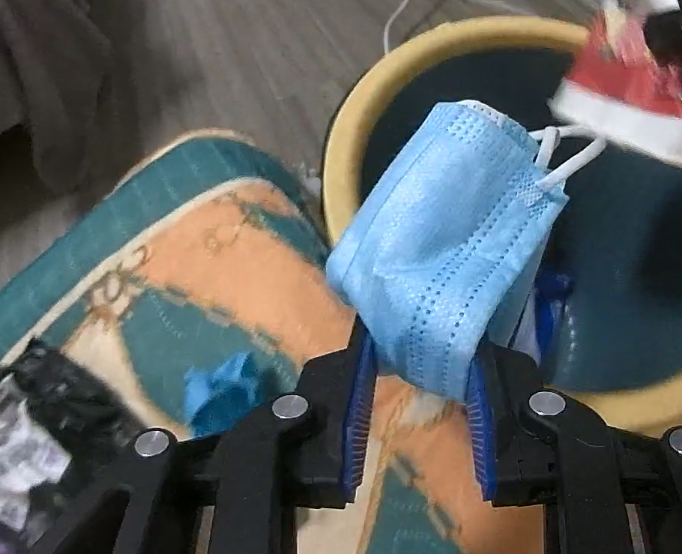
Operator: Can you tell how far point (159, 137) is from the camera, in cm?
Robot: Roughly 61.3 cm.
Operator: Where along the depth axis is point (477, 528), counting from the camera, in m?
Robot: I'd estimate 0.170 m.
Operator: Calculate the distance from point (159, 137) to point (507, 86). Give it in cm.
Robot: Roughly 50.9 cm.
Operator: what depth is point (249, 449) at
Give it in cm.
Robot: The camera is 6.9 cm from point (249, 449).
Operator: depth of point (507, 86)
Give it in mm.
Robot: 282 mm.
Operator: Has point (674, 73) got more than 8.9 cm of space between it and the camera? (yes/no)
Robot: Yes.
